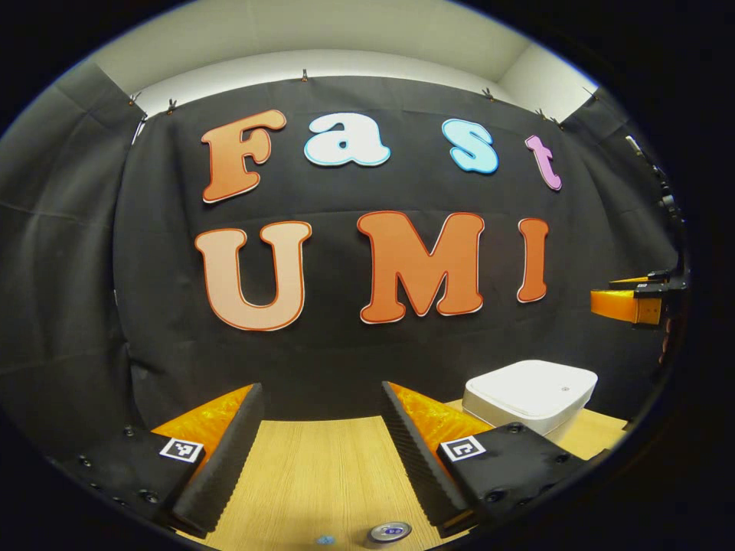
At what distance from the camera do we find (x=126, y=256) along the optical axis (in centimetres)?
44.0

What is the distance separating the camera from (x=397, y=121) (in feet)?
2.029

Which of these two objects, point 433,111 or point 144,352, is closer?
point 144,352

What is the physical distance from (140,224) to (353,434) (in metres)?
0.932

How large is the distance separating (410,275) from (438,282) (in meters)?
0.078

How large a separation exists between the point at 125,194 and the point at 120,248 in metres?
0.211

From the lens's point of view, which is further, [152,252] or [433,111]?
[433,111]

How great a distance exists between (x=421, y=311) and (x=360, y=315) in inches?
6.11

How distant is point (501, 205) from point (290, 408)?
910 millimetres

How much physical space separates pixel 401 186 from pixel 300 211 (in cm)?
27.7

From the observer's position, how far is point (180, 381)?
0.482 metres

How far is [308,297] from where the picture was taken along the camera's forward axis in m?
0.572

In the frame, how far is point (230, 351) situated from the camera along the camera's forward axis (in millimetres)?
539

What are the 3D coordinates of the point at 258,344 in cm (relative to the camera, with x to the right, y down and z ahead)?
(-27.0, 20.2, 55.3)

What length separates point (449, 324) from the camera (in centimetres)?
63.1

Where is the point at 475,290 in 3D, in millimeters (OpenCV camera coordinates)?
(297, 43, 622)

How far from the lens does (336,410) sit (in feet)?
1.954

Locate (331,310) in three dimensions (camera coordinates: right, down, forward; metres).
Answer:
(-0.086, 0.096, 0.582)

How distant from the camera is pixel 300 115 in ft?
1.927

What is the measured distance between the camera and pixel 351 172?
0.593 m
